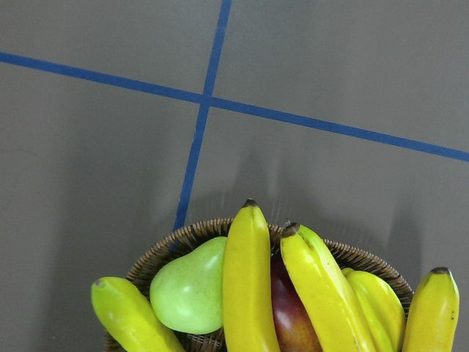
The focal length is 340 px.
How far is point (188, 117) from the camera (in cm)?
35.8
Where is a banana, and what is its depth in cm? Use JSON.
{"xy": [248, 317], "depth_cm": 26.7}
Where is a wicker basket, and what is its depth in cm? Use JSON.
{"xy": [191, 236], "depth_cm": 32.4}
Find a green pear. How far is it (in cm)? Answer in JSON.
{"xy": [186, 286], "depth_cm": 28.7}
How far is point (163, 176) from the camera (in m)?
0.36
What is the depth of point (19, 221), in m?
0.34
